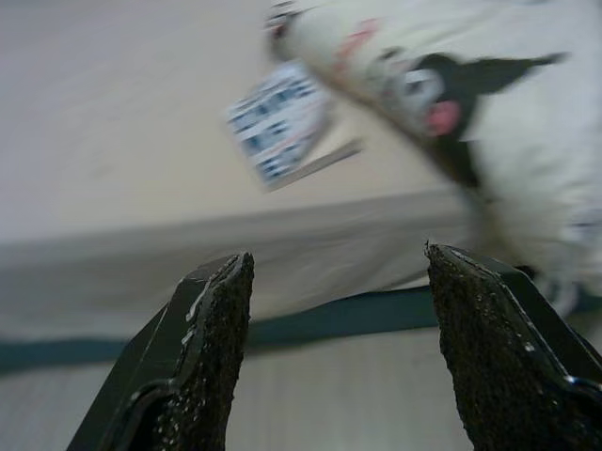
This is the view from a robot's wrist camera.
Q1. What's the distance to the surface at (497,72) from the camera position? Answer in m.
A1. 0.419 m

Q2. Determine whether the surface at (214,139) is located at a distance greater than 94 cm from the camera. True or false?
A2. false

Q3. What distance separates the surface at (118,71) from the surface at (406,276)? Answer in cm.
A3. 71.0 cm

